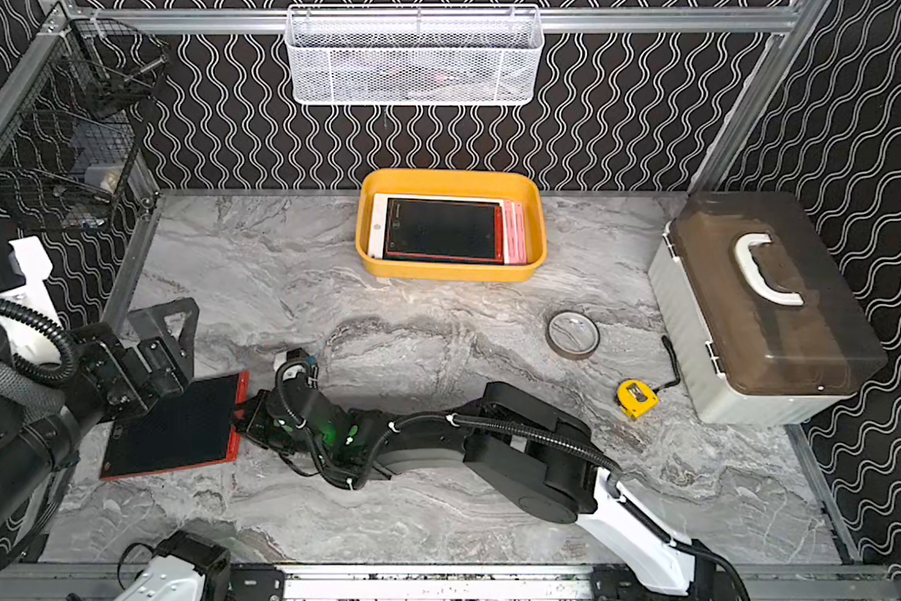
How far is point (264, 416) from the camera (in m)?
0.715
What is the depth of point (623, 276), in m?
1.097
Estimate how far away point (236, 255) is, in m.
1.125
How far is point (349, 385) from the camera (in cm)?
96.0
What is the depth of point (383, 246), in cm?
110.4
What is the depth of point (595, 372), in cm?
97.3
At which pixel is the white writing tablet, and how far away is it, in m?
(380, 203), 1.180 m
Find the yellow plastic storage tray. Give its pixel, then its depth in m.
(526, 188), 1.152 m
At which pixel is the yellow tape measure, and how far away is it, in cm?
(637, 401), 91.5 cm
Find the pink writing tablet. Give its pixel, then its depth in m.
(516, 239), 1.125 m
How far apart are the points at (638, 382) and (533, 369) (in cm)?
16.7
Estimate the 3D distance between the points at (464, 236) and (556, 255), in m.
0.181
